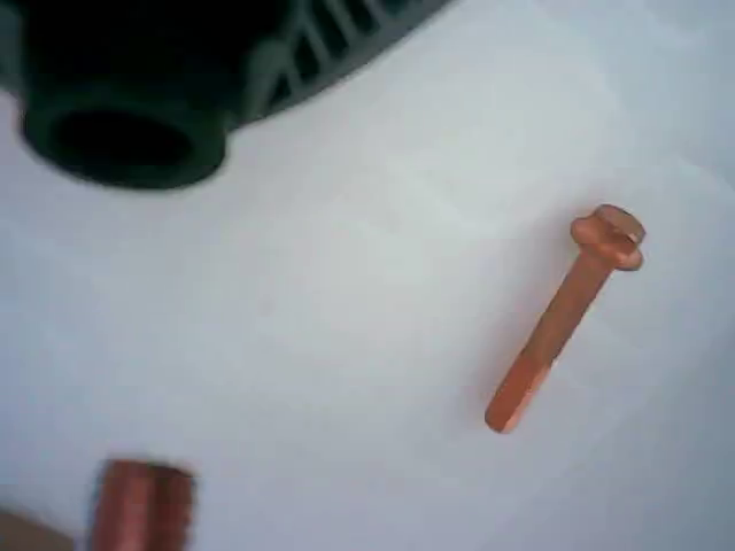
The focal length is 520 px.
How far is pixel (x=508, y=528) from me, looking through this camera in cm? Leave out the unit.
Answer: 20.6
